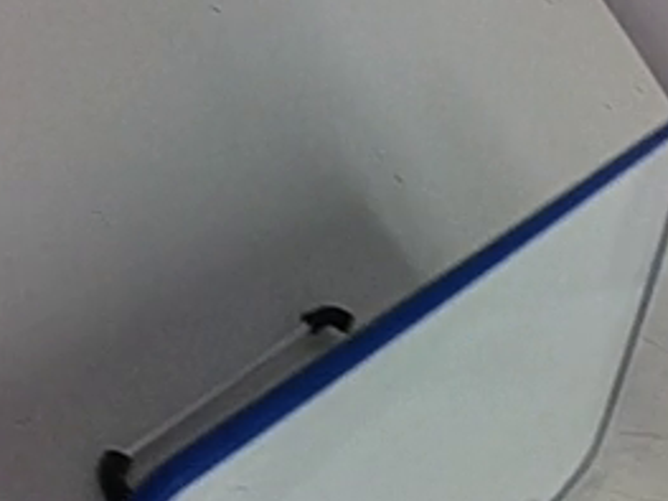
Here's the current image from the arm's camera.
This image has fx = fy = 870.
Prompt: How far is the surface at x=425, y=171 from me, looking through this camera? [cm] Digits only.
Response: 54.8

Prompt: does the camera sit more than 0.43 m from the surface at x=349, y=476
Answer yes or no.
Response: no

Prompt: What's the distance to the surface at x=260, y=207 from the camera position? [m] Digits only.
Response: 0.467

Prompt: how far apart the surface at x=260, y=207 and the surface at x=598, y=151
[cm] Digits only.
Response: 32.6

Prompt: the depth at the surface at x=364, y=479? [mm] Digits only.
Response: 228

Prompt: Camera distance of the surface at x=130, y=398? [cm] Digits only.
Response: 37.4

